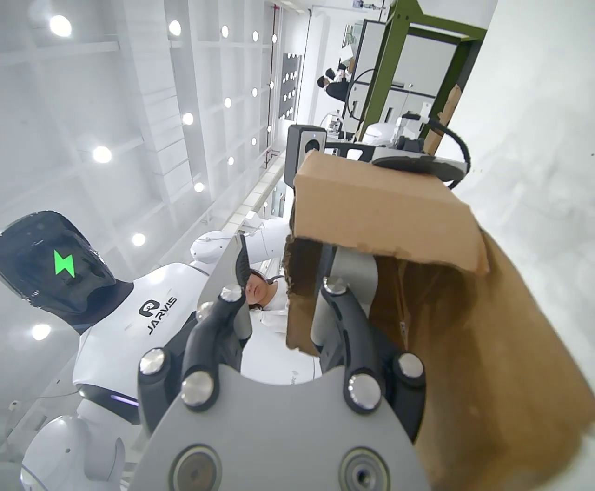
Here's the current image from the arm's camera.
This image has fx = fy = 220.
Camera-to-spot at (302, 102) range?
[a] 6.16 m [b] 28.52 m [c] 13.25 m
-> [a]
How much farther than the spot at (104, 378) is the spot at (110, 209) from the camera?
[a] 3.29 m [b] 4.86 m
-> [a]
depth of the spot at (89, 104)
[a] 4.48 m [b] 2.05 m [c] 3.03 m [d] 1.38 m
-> [c]
